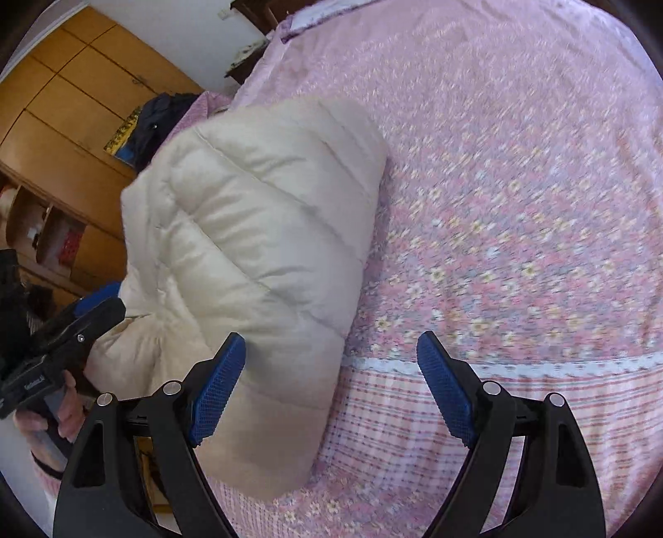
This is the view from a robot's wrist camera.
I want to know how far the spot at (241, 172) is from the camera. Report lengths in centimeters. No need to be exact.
14 cm

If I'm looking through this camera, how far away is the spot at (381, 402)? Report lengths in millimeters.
155 mm

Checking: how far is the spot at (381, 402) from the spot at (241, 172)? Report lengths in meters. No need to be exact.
0.17 m

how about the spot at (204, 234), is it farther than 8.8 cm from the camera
yes

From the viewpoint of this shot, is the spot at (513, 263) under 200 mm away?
yes

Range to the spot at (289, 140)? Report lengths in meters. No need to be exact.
0.14 m

